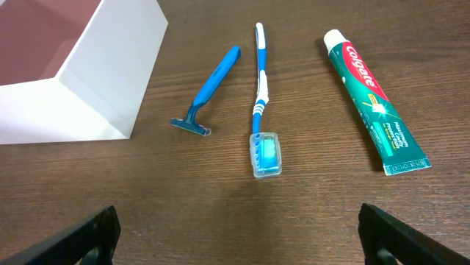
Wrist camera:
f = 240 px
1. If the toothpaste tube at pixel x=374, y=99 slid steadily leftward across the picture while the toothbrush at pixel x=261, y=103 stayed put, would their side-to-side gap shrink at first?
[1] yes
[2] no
1
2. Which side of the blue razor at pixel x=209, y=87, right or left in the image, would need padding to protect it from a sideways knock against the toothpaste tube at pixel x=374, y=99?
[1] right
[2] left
1
